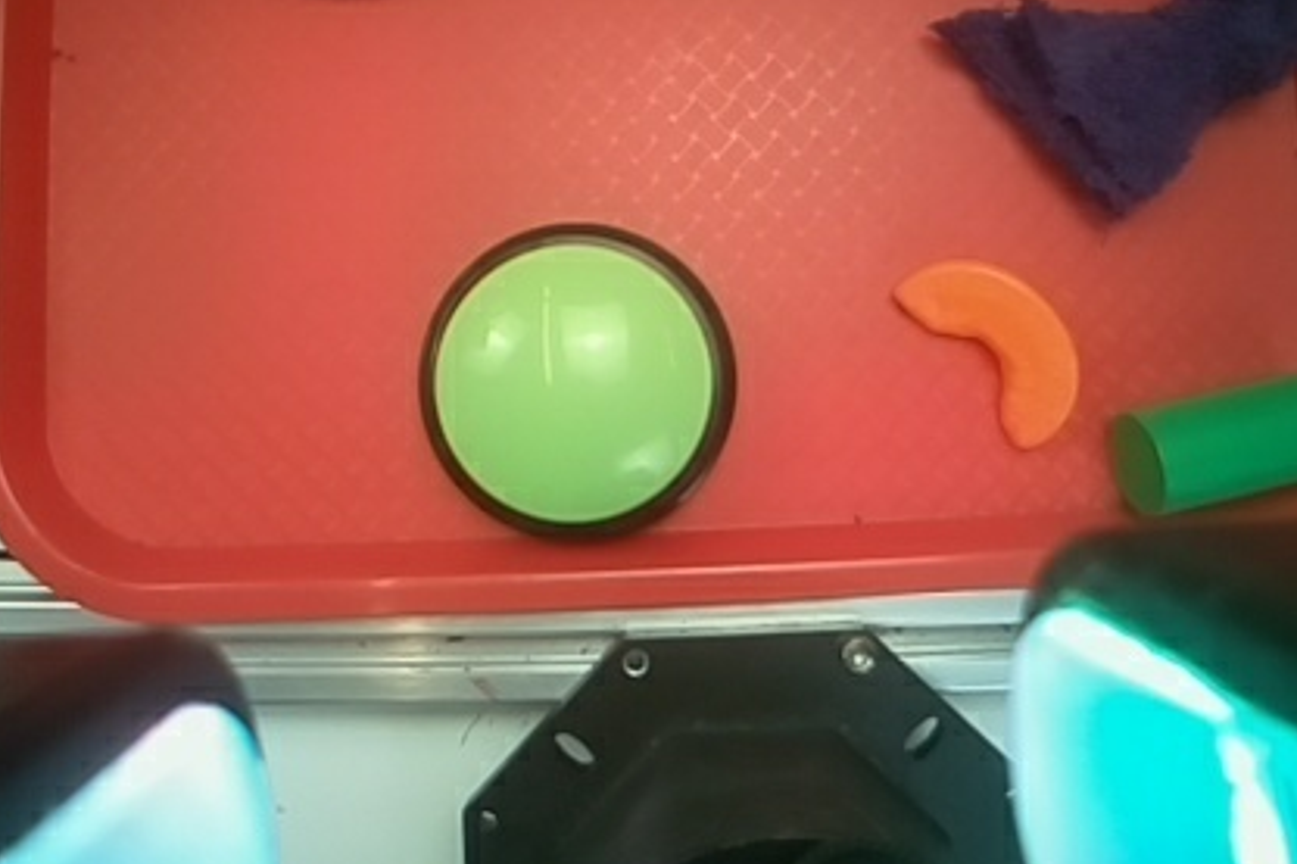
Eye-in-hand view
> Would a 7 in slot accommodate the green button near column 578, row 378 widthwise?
yes
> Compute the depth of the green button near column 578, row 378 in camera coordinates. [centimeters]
26.6 cm
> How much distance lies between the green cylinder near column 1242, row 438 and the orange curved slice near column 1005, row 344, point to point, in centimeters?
6.8 cm
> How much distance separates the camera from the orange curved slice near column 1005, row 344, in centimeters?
29.1 cm
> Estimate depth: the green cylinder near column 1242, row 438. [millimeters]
276 mm
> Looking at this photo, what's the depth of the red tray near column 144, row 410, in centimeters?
29.3 cm
